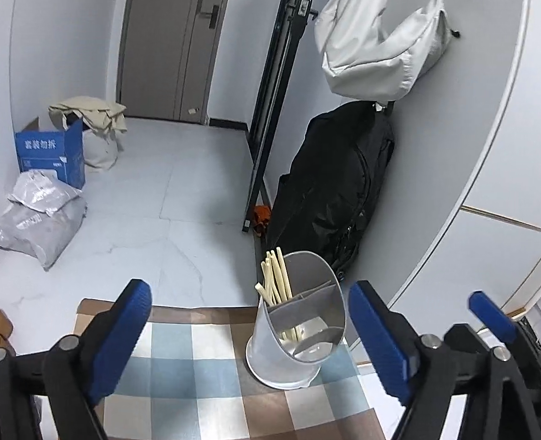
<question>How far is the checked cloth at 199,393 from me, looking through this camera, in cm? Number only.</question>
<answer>32.3</answer>
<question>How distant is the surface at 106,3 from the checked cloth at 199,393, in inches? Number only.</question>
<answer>94.5</answer>
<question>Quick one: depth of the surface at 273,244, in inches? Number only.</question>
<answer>29.9</answer>
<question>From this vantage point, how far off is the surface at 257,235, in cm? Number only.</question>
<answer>130.9</answer>
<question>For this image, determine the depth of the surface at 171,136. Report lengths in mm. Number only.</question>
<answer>2032</answer>
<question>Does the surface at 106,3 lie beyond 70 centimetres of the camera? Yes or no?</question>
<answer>yes</answer>
